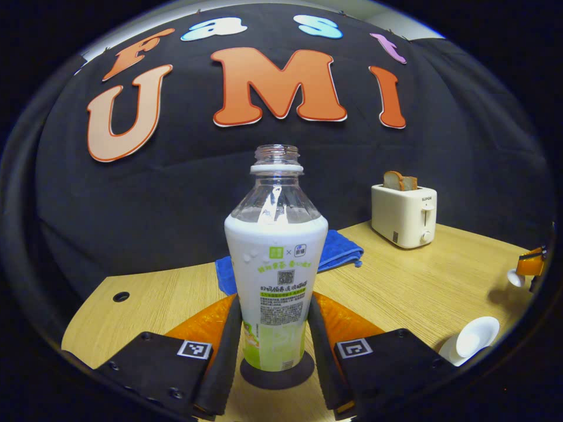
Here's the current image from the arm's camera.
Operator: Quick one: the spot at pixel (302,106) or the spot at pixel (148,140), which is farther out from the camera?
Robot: spot at pixel (302,106)
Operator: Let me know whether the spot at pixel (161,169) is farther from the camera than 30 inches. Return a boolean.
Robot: false
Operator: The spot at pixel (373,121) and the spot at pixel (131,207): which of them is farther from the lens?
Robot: spot at pixel (373,121)
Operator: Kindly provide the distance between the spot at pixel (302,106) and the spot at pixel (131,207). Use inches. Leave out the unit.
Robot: 20.2
